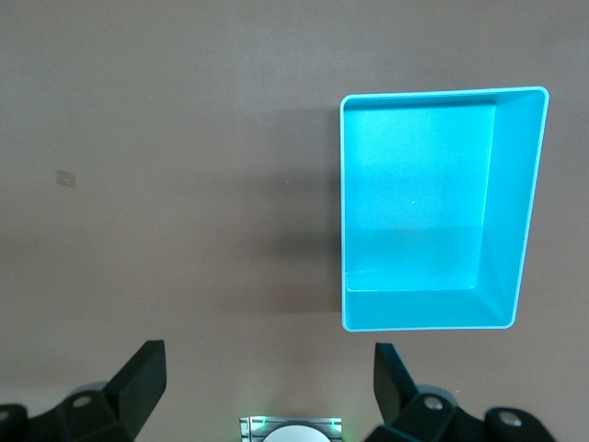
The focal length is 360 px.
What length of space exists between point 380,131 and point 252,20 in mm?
237

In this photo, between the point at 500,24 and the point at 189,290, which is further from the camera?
the point at 189,290

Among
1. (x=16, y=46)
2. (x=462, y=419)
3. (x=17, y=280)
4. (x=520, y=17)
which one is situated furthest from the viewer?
(x=17, y=280)

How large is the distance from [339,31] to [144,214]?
405 mm

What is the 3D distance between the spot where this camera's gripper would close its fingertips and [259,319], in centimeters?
47.7

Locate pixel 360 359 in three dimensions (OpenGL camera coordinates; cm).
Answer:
(11.4, -24.7, -63.9)

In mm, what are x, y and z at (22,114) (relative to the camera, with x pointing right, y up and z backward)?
(-420, 165, -540)

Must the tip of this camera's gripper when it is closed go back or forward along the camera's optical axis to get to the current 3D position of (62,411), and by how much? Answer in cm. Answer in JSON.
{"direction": "back", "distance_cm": 6.1}

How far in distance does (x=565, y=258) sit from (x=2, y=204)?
92.3 centimetres

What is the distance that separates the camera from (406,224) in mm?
562

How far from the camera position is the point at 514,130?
0.47 meters

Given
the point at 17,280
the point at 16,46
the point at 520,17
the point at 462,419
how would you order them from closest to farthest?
1. the point at 462,419
2. the point at 520,17
3. the point at 16,46
4. the point at 17,280

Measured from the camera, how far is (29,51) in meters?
0.51

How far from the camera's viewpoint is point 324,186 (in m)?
0.55

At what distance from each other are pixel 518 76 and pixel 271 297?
501 mm

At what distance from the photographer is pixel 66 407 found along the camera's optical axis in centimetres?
10.3

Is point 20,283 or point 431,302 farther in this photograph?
point 20,283

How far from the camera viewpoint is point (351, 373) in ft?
2.13

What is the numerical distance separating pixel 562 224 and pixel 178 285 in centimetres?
63.3

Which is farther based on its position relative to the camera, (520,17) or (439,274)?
(439,274)

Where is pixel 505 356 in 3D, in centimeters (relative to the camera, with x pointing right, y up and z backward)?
(36.9, -23.8, -62.4)

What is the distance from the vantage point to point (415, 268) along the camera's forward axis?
583mm

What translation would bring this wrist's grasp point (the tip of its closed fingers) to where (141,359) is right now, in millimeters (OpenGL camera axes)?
(-47, 9, 33)

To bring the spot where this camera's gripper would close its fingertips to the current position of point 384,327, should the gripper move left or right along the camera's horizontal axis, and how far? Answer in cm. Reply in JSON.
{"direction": "right", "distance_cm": 13.5}

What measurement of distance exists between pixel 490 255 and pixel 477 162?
0.467ft

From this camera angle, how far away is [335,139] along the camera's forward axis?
53.2 centimetres

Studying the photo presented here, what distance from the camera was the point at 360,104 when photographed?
0.49 metres
